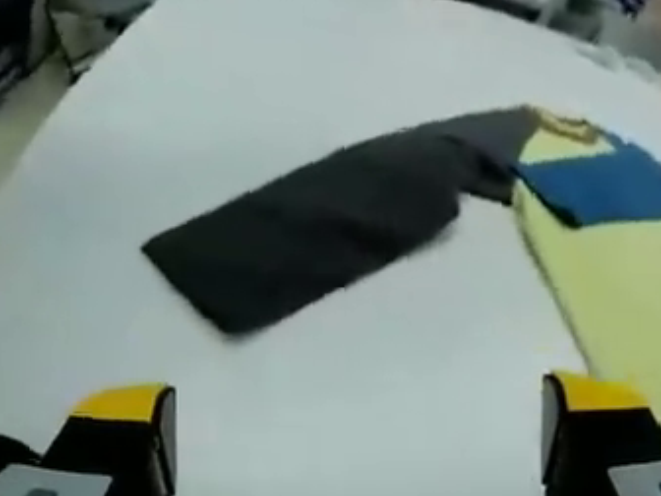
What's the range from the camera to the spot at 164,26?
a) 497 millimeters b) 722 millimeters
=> a
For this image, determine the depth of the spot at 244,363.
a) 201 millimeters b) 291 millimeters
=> a
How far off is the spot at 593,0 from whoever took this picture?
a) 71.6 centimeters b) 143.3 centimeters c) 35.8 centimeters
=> b
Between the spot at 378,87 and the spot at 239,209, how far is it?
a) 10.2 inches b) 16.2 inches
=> a
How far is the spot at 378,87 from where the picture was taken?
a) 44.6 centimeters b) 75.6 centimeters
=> a
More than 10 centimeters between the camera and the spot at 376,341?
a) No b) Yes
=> b
